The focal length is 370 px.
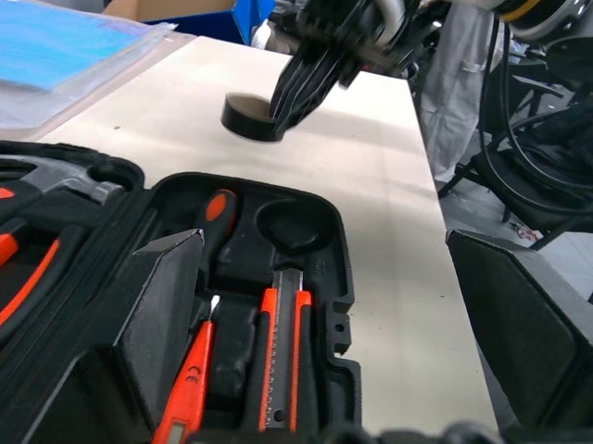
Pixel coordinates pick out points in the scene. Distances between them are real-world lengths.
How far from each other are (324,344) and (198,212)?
128mm

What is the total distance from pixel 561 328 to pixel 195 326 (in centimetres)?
16.3

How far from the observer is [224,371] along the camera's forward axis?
6.62 inches

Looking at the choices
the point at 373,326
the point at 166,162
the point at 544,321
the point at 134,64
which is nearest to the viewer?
the point at 544,321

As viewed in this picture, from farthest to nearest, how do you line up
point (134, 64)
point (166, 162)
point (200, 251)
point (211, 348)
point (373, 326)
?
point (134, 64) → point (166, 162) → point (373, 326) → point (211, 348) → point (200, 251)

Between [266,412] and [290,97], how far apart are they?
0.680 ft

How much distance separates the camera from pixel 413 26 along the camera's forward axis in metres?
0.257

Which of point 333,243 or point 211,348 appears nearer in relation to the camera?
point 211,348

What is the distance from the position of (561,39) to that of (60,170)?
373 mm

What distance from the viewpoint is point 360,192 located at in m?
0.343

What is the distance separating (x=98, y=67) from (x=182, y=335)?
1.549 feet

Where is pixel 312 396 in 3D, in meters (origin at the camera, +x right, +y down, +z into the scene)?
(0.007, 0.079, 0.164)

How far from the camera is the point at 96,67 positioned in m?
0.442

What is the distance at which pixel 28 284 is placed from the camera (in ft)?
0.581

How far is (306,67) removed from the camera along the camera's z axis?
261 millimetres

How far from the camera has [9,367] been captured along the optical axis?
0.143m

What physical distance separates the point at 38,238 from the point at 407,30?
27.5 centimetres

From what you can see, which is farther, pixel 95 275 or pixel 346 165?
pixel 346 165

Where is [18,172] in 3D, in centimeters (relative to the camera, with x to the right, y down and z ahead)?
(-19.5, -3.6, 25.2)

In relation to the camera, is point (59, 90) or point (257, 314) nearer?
point (257, 314)

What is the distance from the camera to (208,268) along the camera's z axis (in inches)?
8.39

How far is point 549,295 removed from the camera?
0.065 metres

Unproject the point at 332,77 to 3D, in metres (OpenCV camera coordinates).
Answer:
(0.026, -0.108, 0.267)
